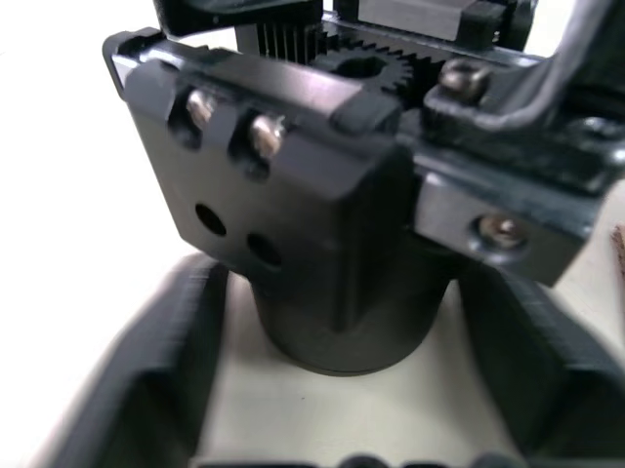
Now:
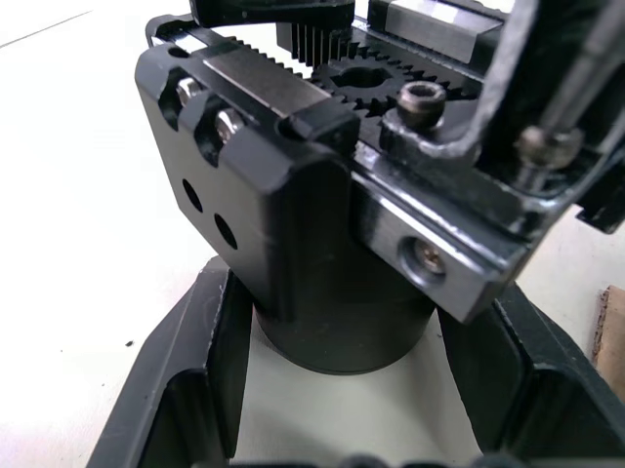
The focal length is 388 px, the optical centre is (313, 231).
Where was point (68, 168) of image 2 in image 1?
[27, 222]
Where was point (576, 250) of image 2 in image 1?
hidden
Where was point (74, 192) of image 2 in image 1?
[43, 248]
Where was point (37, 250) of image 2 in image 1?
[16, 322]
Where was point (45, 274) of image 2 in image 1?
[34, 348]
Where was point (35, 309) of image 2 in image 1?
[34, 392]
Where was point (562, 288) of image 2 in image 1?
hidden
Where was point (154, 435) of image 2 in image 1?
on the gripper
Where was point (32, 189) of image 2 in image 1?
out of view
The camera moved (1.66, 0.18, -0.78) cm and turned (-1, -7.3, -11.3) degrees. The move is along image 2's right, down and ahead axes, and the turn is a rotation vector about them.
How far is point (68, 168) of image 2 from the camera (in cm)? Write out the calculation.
Match in image 1: (27, 222)
Lens distortion: small
Without the rotation = (27, 222) rotated by (1, 7.3, 11.3) degrees = (104, 169)
Parallax in x = 104 - 68 = 36 px
Pixels from centre = 104 - 313 = -209 px
Depth = (focal length * move right - pixels from centre * move ahead) / parallax = (388 * 1.66 - (-209) * (-0.78)) / 36 = (644.08 - 163.02) / 36 = 481.06 / 36 = 13.4 cm
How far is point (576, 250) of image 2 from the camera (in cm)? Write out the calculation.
Match in image 1: hidden, so can't triangulate
Depth ~ 11.7 cm
